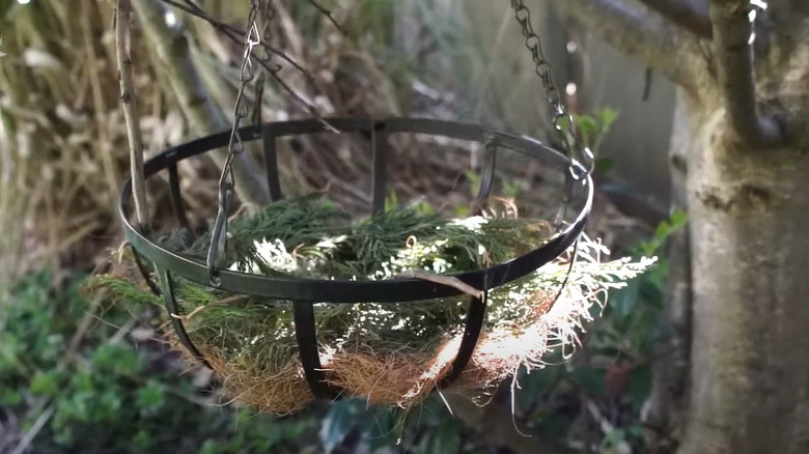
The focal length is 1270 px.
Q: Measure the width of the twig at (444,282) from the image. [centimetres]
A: 0.6 cm.
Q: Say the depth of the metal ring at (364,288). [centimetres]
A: 90.7 cm.
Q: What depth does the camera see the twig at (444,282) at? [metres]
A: 0.911 m.
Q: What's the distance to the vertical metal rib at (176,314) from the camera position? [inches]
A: 39.1 in.
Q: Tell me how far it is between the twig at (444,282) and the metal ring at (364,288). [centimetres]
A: 5.7 cm.
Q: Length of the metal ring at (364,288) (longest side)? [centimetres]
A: 34.2 cm.
